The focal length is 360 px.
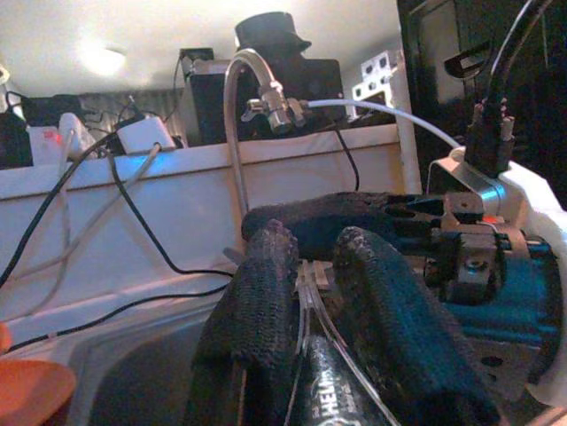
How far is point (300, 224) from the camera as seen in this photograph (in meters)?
0.132

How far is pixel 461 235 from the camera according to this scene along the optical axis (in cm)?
11.4

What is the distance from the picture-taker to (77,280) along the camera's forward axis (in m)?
0.492

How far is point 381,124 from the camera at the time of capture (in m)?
0.690

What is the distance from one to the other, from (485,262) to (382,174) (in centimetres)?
61.5

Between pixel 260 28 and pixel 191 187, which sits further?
pixel 260 28

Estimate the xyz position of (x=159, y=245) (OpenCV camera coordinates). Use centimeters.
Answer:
(-18.4, 4.6, 51.4)

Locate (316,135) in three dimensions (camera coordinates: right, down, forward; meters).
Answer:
(0.052, -0.136, 0.626)

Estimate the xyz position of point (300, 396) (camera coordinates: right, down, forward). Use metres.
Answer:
(0.002, 0.032, 0.062)

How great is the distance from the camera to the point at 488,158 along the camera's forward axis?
0.152 meters

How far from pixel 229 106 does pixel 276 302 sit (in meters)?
0.483

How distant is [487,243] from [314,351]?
71mm

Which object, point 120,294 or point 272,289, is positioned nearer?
point 272,289

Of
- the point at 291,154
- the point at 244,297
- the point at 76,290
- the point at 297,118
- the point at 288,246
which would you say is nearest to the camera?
the point at 244,297

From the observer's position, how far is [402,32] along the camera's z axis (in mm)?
581

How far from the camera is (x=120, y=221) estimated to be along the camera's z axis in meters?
0.501

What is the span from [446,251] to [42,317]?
0.535 m

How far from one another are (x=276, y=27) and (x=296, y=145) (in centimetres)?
25.1

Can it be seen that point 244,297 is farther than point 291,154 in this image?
No

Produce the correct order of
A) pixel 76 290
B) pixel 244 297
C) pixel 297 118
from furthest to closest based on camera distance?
pixel 76 290, pixel 297 118, pixel 244 297

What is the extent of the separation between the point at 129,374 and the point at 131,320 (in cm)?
11.5

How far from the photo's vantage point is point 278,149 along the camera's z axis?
59.9 cm

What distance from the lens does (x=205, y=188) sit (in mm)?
551
